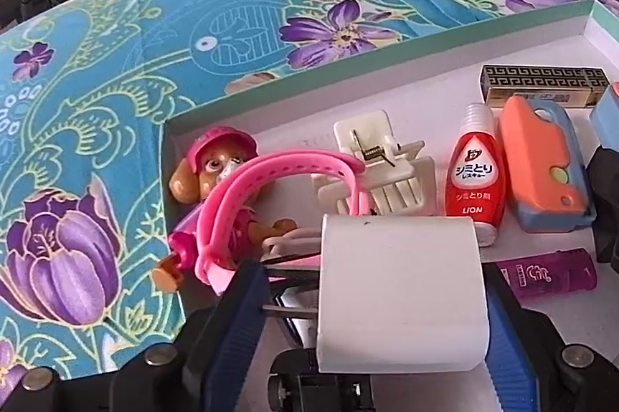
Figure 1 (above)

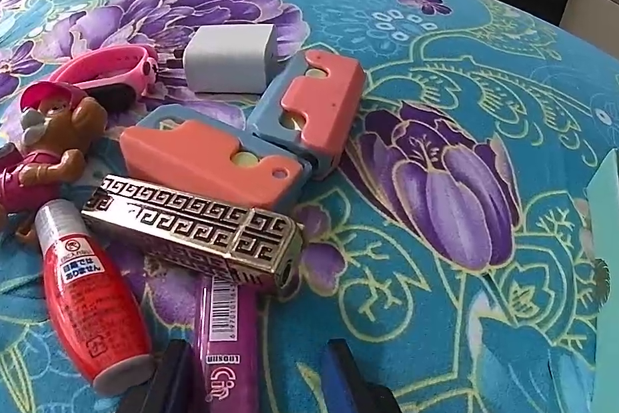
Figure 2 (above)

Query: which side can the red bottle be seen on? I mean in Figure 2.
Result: Left.
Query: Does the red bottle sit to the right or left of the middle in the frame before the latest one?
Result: Right.
